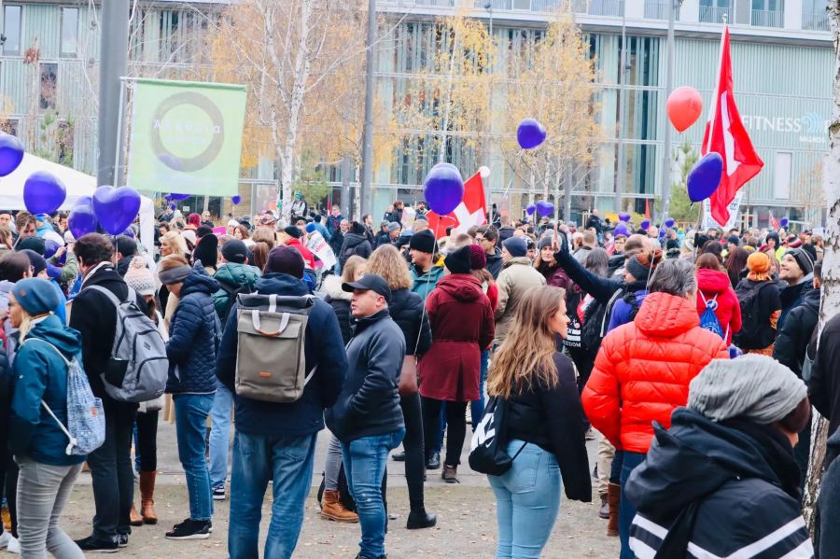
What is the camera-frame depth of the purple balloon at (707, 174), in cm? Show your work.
Edge pixels: (721, 155), (690, 201)
True size across the line of sight ≈ 40.7 cm
Apparent size = √((721 - 690)² + (201 - 155)²) = 55 px
Focal length ≈ 1130 px
Depth = focal length · true size / apparent size = 1130 · 40.7 / 55 = 836.2 cm
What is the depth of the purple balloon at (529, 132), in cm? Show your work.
Edge pixels: (530, 118), (530, 149)
True size across the line of sight ≈ 28.9 cm
Apparent size = 149 - 118 = 31 px
Depth = focal length · true size / apparent size = 1130 · 28.9 / 31 = 1053.5 cm
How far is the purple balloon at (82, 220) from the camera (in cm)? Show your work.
Edge pixels: (68, 227), (95, 216)
True size across the line of sight ≈ 30.0 cm
Apparent size = √((95 - 68)² + (227 - 216)²) = 29 px
Depth = focal length · true size / apparent size = 1130 · 30.0 / 29 = 1169.0 cm
